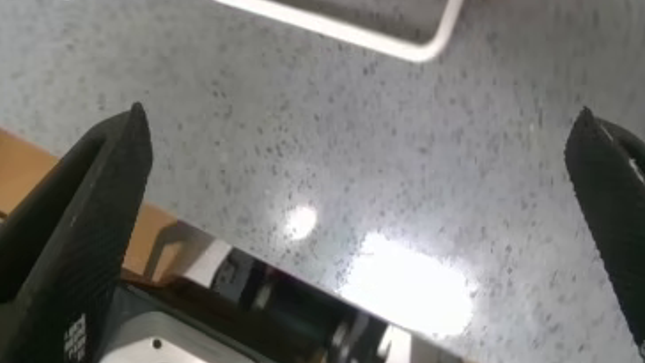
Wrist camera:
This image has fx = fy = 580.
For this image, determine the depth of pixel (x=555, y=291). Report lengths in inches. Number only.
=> 13.5
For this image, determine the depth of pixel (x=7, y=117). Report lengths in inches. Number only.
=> 16.4
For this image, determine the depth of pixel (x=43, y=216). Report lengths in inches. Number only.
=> 3.5
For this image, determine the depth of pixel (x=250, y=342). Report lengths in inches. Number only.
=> 18.0
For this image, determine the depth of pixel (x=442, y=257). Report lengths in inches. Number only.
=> 14.0
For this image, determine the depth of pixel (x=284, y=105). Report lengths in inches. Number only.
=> 14.5
